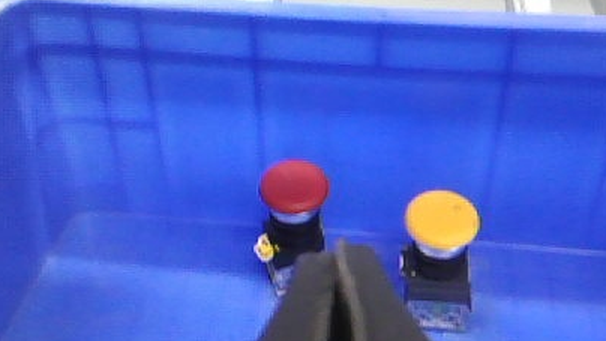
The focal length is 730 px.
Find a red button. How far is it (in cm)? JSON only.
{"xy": [294, 187], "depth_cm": 39.8}
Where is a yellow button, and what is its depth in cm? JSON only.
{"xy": [441, 218], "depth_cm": 37.8}
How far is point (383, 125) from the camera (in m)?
0.420
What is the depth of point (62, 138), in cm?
45.0
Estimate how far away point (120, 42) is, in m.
0.408
